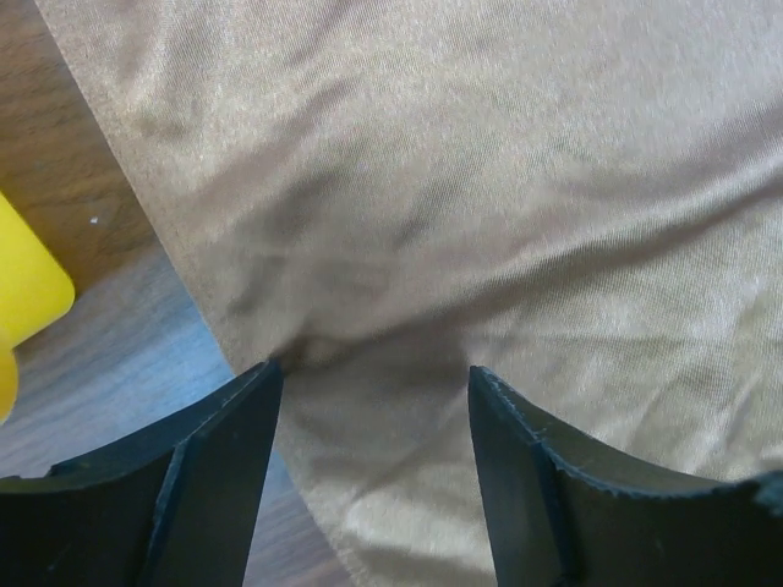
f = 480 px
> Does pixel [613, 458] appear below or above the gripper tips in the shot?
Pixel [613, 458] appears below the gripper tips in the shot.
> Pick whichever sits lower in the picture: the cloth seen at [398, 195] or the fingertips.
The fingertips are lower in the picture.
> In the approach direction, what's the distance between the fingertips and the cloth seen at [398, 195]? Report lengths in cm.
About 3.6 cm, forward only.
